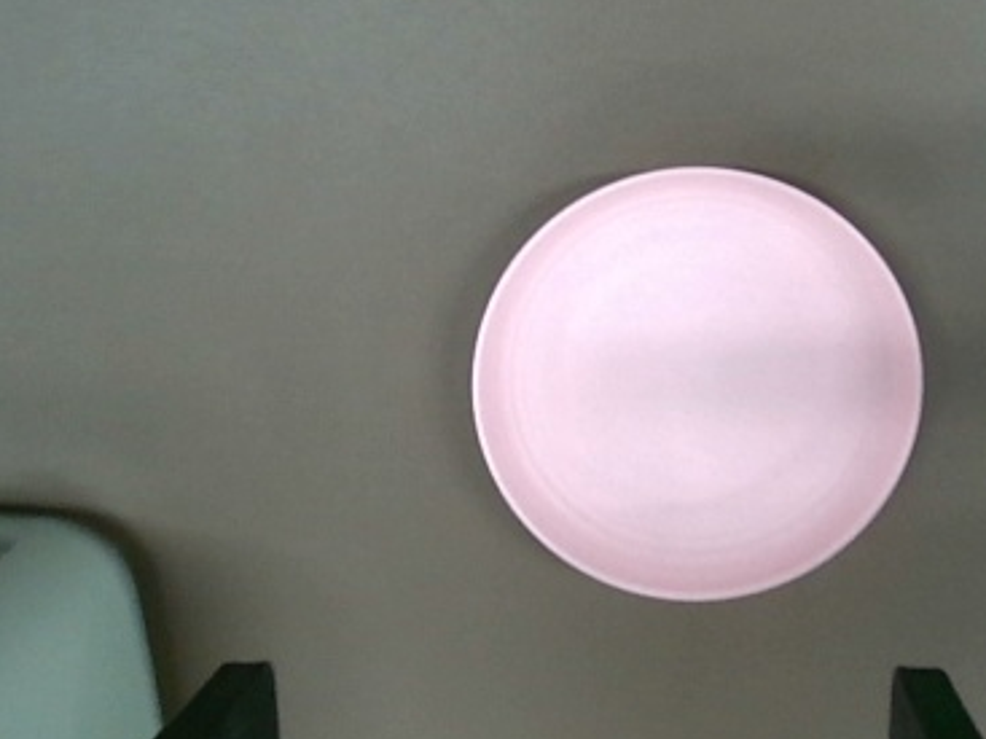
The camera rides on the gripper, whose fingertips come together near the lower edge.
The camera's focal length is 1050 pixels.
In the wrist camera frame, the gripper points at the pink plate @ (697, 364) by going up.
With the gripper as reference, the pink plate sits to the right.
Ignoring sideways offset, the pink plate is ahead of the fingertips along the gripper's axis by 323mm.
